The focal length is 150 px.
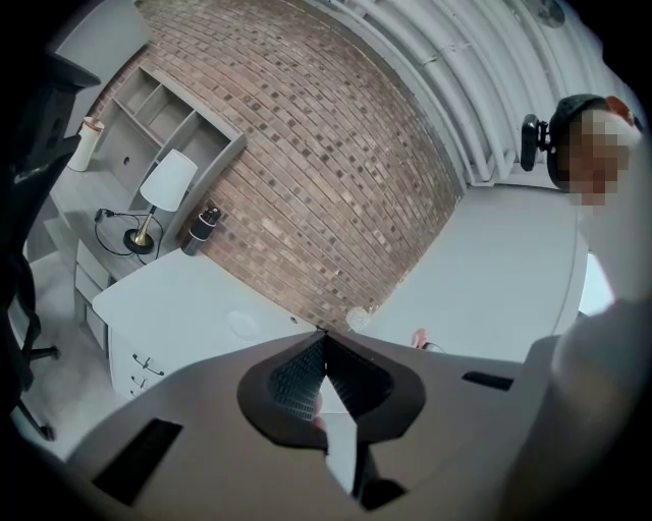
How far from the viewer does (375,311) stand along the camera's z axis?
1190 mm

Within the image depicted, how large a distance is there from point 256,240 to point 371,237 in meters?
0.69

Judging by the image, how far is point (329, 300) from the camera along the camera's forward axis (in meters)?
1.01

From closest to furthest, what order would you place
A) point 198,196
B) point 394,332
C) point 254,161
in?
point 198,196
point 254,161
point 394,332

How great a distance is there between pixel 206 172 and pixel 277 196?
1.133 feet

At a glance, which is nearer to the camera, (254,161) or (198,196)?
(198,196)

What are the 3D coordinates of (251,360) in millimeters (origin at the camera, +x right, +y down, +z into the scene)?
(-36, 51, 63)

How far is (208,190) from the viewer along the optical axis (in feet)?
2.02

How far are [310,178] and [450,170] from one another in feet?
4.23

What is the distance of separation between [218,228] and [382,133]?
43.39 inches

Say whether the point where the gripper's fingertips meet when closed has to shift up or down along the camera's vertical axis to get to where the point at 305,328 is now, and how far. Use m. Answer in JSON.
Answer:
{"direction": "down", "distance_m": 0.393}

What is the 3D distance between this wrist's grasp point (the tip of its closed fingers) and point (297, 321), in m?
0.91

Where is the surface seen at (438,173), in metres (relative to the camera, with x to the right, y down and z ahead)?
(0.932, -0.692, 0.997)

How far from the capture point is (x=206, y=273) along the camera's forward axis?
60.8 cm

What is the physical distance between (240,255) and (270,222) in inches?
9.43

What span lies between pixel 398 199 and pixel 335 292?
760 mm

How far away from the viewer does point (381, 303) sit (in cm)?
118.4

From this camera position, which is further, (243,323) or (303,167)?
(303,167)

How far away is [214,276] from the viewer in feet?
2.11

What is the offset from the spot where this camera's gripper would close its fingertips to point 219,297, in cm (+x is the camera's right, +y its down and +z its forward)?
(-45.1, 11.6, 45.7)

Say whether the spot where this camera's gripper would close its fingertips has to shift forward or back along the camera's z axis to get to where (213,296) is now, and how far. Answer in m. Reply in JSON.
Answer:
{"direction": "forward", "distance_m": 0.431}

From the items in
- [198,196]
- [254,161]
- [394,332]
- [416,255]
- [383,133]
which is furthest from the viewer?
[416,255]

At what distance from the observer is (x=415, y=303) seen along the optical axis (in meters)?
1.03

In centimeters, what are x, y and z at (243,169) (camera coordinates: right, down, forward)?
(-39.1, -43.1, 64.0)

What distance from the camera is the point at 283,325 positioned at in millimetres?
778

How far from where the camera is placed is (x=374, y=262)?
1.03 metres
